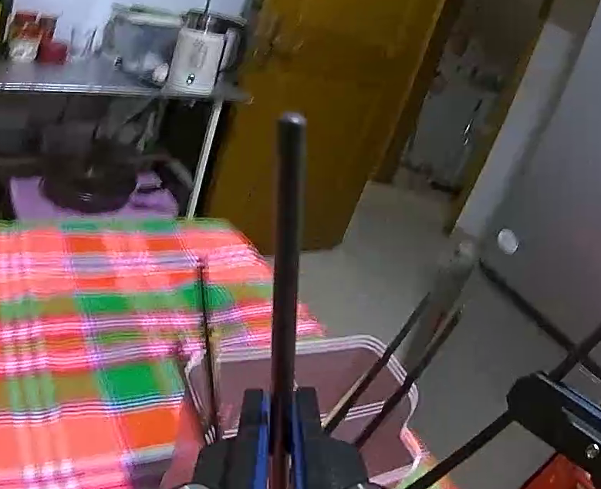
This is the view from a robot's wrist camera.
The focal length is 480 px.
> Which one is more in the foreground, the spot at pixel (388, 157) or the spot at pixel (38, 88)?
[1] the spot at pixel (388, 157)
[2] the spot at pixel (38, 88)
[2] the spot at pixel (38, 88)
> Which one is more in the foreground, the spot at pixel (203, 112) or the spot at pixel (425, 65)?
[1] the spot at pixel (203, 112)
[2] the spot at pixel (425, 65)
[1] the spot at pixel (203, 112)
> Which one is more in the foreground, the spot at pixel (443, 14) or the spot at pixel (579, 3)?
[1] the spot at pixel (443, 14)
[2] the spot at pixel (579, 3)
[2] the spot at pixel (579, 3)
